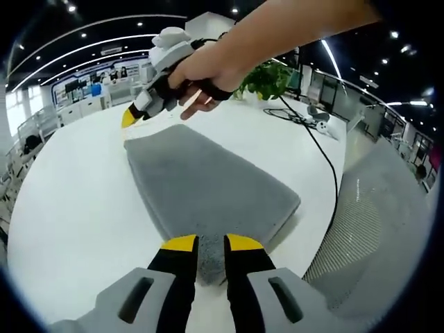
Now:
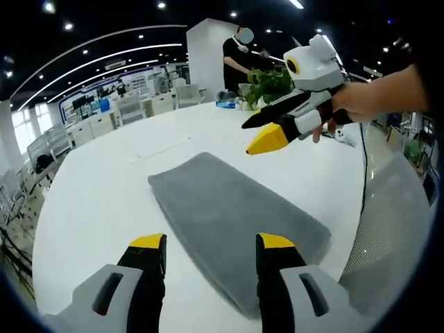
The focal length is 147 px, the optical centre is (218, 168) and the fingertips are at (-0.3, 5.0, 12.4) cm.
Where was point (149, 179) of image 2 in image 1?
[125, 144]
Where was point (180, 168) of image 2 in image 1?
[156, 136]
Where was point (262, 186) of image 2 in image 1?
[232, 153]
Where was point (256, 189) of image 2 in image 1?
[225, 155]
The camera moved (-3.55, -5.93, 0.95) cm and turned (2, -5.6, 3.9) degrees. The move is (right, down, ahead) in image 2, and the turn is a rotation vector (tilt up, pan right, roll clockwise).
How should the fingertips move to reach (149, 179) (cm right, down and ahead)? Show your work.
In image 1: (125, 144)
Lens distortion: too large to triangulate
Depth by eye ≈ 33.1 cm
Right of the camera ≈ -16.8 cm
Down from the camera ≈ 2.7 cm
From the fingertips = (right, down, depth) - fingertips = (-16.8, 2.7, 33.1) - (-0.3, 5.0, 12.4) = (-16.5, -2.3, 20.7) cm
Would closing now pinch that exact spot? no
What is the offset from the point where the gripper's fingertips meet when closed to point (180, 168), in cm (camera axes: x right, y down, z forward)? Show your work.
In image 1: (156, 136)
Lens distortion: too large to triangulate
Depth by eye ≈ 36.1 cm
Right of the camera ≈ -9.5 cm
Down from the camera ≈ 0.1 cm
From the fingertips = (right, down, depth) - fingertips = (-9.5, 0.1, 36.1) - (-0.3, 5.0, 12.4) = (-9.2, -4.9, 23.7) cm
Would closing now pinch that exact spot? no
